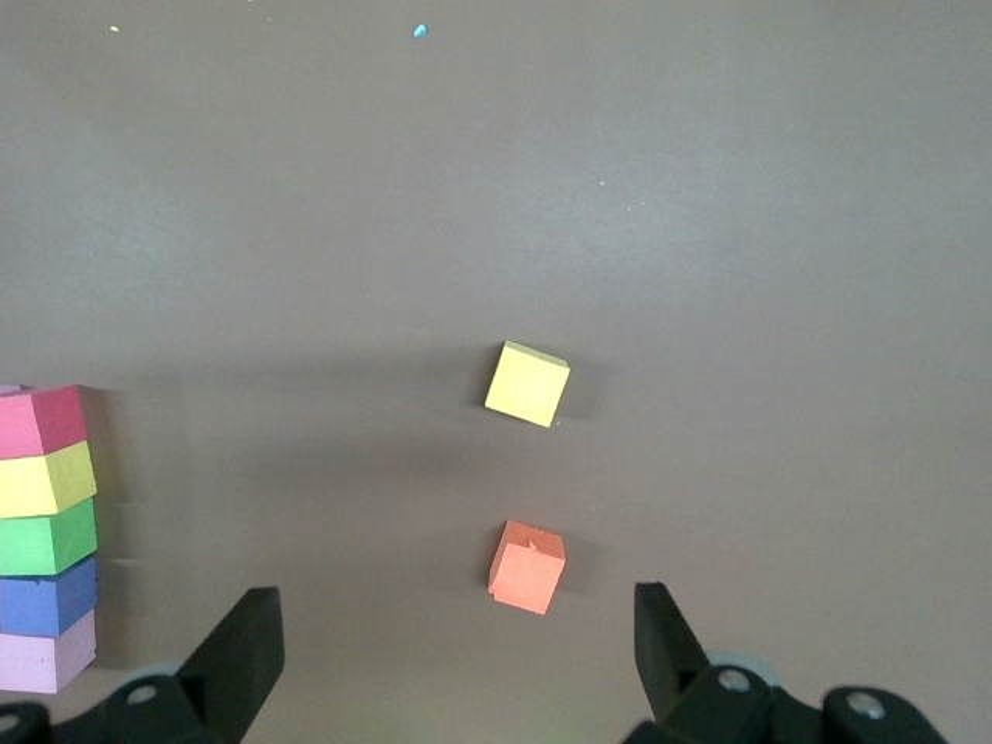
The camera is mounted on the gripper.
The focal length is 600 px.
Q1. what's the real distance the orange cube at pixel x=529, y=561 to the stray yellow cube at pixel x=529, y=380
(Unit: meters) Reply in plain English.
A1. As the crow flies, the orange cube at pixel x=529, y=561 to the stray yellow cube at pixel x=529, y=380 is 0.176 metres.

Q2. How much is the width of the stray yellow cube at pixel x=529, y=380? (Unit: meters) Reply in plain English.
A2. The physical width of the stray yellow cube at pixel x=529, y=380 comes out to 0.060 metres.

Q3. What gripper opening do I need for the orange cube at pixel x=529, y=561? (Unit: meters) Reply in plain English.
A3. The width of the orange cube at pixel x=529, y=561 is 0.064 metres.

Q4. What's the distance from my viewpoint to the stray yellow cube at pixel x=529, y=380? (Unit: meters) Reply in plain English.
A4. Seen from the camera, the stray yellow cube at pixel x=529, y=380 lies at a depth of 0.545 metres.

